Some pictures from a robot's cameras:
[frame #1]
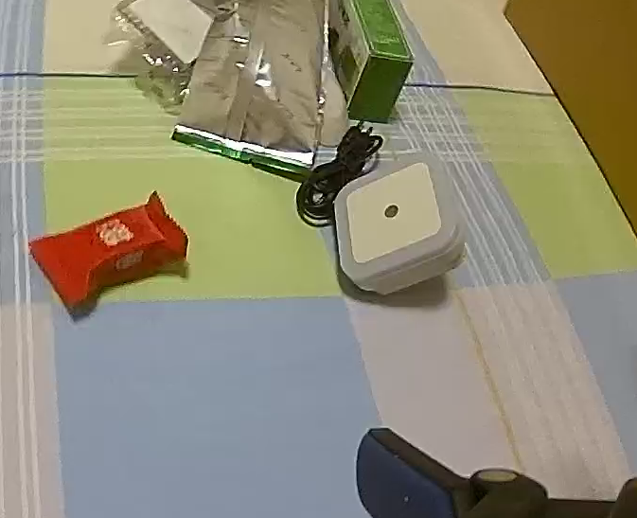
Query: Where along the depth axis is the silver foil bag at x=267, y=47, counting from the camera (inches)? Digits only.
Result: 15.8
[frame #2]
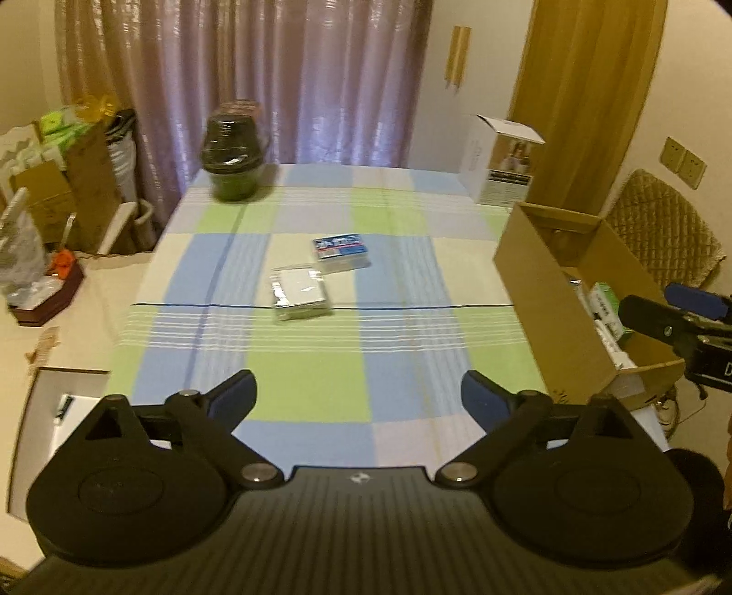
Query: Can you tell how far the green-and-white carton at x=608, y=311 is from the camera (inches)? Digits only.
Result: 18.0
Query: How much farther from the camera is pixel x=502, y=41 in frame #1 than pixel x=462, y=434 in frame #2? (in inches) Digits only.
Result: 8.8
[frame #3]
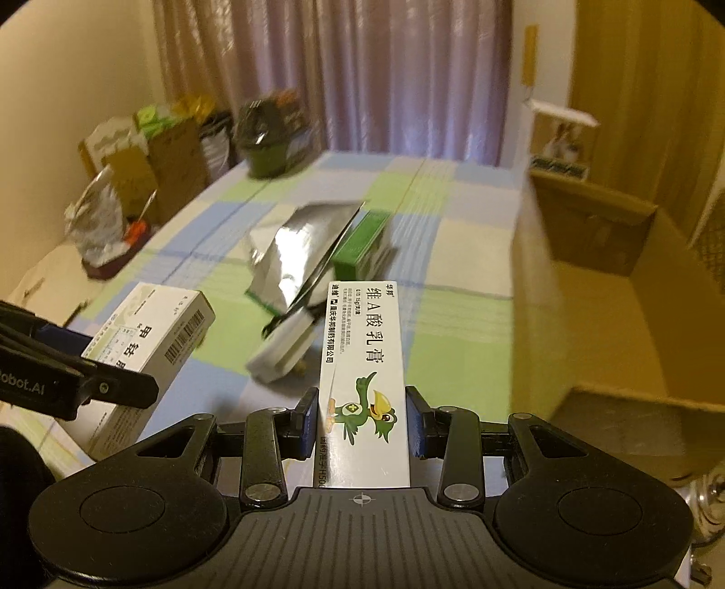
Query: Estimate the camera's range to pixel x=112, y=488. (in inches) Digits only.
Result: 1.8
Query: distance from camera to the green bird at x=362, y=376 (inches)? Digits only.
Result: 5.3
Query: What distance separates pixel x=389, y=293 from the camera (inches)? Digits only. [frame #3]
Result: 6.5
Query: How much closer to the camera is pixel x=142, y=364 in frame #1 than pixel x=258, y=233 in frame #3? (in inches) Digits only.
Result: 5.1
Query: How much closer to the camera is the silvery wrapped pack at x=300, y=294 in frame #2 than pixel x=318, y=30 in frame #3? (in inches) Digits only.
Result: 25.7
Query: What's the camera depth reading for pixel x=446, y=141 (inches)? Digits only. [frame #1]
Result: 18.5
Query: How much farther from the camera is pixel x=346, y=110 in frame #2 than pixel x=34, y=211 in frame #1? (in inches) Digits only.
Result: 43.7
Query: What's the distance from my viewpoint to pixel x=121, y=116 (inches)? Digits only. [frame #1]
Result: 15.7
